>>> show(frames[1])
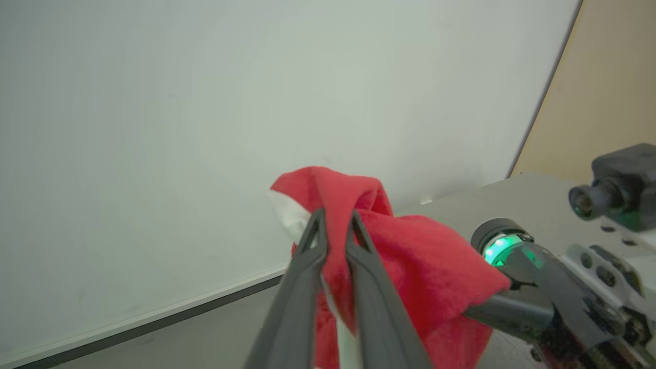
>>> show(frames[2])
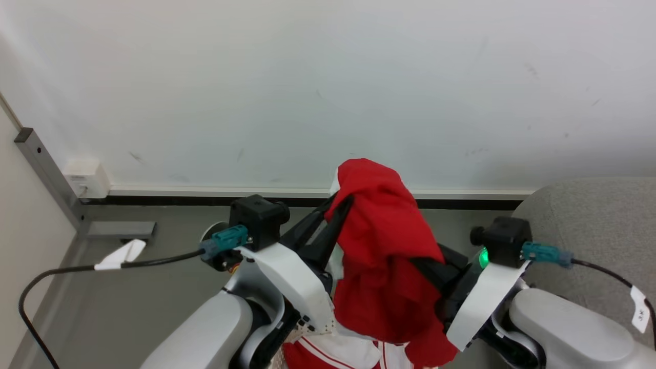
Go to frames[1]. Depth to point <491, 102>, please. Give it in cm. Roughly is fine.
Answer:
112
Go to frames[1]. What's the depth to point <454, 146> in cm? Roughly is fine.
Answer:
109
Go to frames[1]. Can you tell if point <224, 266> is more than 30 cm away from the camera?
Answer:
Yes
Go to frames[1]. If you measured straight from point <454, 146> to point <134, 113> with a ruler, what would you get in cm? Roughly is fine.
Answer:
112
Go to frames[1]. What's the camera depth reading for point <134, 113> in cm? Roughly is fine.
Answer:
46
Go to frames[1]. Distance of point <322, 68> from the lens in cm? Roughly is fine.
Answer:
63
